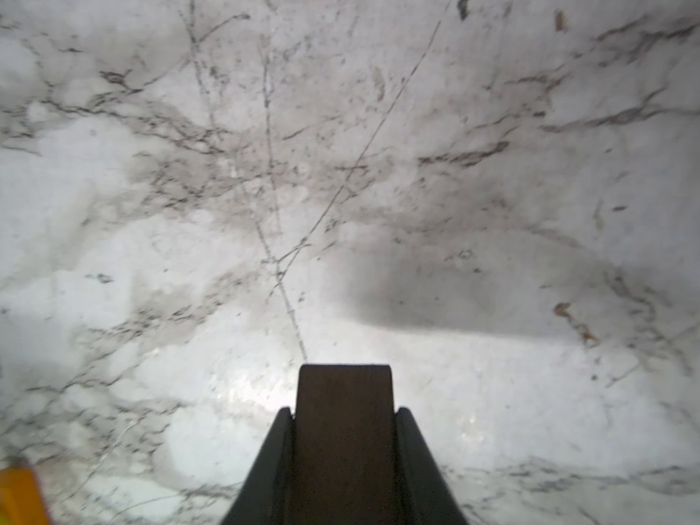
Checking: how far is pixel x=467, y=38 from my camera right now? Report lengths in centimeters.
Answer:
10.1 centimeters
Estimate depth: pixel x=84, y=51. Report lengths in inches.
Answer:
5.4 inches
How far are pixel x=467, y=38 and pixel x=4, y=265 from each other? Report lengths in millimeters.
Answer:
263 millimeters
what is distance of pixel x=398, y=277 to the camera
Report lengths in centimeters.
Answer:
12.1 centimeters
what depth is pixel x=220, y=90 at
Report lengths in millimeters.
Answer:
124 millimeters
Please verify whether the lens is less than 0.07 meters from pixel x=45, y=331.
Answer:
No
